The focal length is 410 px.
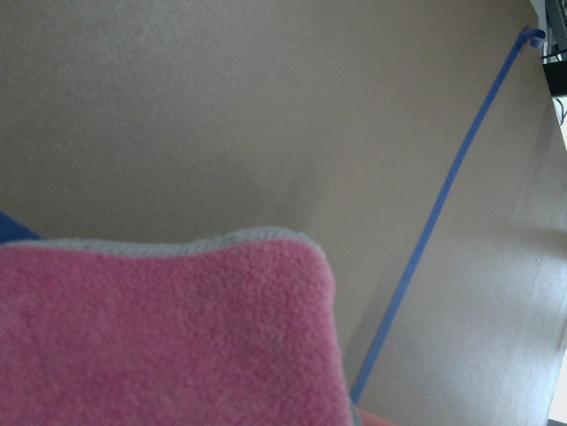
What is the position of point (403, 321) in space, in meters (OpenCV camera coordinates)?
(0.081, 0.075, 0.280)

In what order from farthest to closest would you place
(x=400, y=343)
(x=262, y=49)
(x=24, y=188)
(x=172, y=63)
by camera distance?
(x=400, y=343), (x=262, y=49), (x=172, y=63), (x=24, y=188)

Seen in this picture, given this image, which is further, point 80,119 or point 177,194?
point 177,194

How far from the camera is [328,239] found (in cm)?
22.5

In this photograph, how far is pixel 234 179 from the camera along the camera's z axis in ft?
0.60

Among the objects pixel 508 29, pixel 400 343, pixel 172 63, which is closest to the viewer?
pixel 172 63

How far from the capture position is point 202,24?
0.17 meters

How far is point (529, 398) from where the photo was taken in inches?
18.19

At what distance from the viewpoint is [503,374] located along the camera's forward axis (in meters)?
0.41

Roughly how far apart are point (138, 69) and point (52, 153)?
43 millimetres

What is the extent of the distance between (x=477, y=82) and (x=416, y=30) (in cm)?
9.4

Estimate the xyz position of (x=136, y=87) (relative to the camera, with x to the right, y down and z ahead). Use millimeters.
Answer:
(-55, -46, 152)

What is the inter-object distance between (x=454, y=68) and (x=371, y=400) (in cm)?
24.0

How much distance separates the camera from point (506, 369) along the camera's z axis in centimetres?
41.0

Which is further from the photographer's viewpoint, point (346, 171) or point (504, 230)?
point (504, 230)

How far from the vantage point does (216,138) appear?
175 millimetres

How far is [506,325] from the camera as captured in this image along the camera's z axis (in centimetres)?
40.3

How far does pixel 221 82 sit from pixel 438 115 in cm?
18.1

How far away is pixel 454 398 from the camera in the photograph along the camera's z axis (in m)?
0.34

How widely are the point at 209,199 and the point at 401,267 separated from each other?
15.5 centimetres

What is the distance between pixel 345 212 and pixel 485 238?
19.0cm

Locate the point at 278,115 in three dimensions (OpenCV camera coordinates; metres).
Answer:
(-0.003, -0.046, 0.197)

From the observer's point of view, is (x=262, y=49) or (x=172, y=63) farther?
(x=262, y=49)
